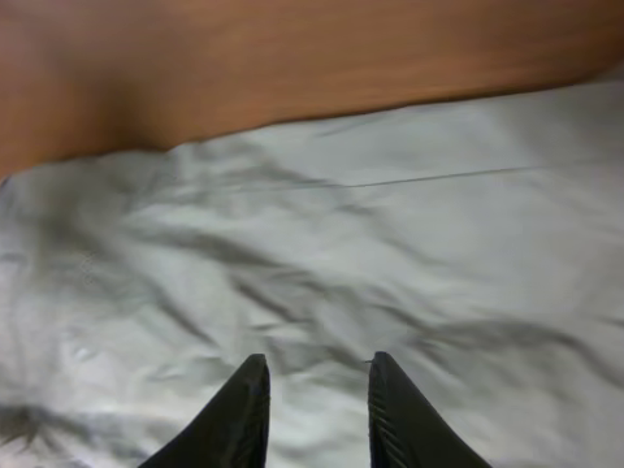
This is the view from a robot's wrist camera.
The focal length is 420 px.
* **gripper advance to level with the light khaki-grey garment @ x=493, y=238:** 0.15 m
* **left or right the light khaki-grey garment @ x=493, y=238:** right
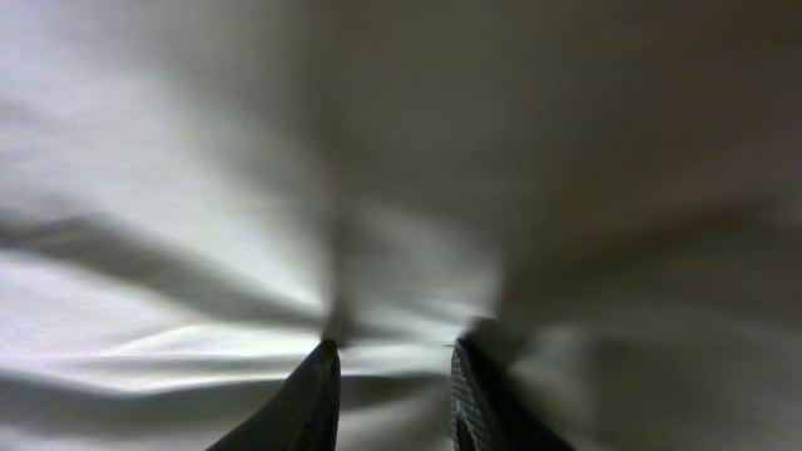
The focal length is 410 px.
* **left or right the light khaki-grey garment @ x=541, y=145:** right
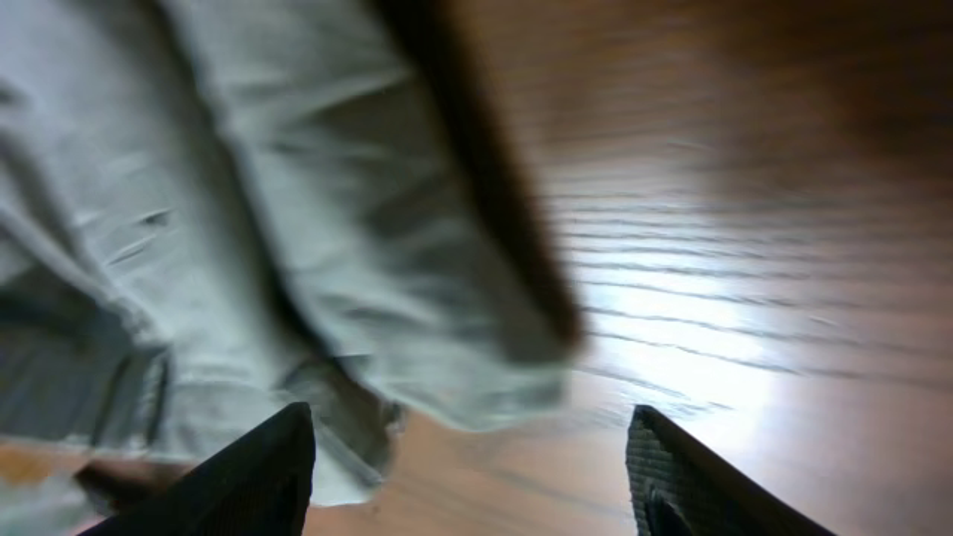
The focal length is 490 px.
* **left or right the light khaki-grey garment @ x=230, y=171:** left
